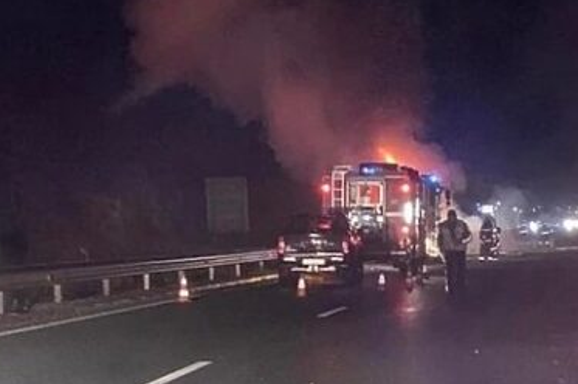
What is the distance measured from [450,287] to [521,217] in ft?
148

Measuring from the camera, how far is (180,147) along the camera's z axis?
6650 centimetres

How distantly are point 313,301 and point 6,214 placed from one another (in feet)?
79.9

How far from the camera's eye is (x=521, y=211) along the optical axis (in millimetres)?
72590

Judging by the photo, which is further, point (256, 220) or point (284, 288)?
point (256, 220)

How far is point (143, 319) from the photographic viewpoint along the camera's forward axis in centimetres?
2149

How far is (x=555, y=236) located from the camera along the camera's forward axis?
227 ft

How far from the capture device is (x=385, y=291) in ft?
94.1

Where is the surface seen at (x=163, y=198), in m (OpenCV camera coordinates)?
(-5.72, 0.32, 57.77)

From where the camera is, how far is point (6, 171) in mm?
51017

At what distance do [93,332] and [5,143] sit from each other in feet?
115

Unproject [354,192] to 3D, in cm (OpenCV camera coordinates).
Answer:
(179, 2, 3477)

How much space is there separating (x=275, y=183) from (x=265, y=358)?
46140 millimetres

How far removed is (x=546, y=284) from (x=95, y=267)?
36.4 feet

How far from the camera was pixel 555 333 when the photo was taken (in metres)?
18.4

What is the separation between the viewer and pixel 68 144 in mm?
56627

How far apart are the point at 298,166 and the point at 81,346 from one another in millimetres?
28791

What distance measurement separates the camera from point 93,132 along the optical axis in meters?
59.2

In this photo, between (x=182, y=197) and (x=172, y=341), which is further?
(x=182, y=197)

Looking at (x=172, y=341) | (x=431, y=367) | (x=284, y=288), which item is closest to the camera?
(x=431, y=367)

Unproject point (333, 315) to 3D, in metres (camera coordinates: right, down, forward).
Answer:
(0.78, 2.13, 21.94)

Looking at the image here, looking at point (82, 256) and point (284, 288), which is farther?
point (82, 256)

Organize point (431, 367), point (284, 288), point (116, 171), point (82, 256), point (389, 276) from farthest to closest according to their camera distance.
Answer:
point (116, 171)
point (82, 256)
point (389, 276)
point (284, 288)
point (431, 367)
